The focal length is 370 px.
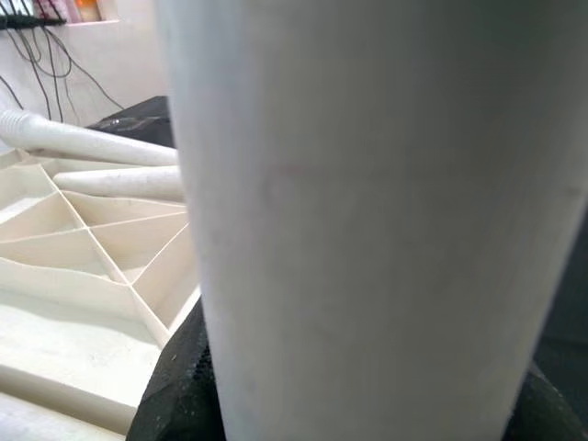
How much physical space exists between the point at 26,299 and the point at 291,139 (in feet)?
0.86

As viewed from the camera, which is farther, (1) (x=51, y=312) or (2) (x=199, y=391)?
(1) (x=51, y=312)

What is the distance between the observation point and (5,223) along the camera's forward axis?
0.27m

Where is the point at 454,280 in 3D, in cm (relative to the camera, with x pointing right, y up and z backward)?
(2.1, -0.8, -4.8)

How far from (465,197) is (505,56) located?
16mm

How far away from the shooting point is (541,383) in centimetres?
6.4

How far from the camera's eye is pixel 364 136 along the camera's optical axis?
43 mm

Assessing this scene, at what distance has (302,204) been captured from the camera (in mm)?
47

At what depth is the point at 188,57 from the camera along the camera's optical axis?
0.05m

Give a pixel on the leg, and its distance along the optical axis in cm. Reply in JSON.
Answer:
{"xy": [368, 221], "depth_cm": 4.6}

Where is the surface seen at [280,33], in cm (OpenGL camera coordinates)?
(-0.2, 2.0, -4.1)

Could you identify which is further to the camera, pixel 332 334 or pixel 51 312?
pixel 51 312

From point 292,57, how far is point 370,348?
0.131 ft

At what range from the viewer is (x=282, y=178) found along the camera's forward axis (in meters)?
0.05

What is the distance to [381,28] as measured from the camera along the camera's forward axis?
0.04m

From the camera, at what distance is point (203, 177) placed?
0.05 m
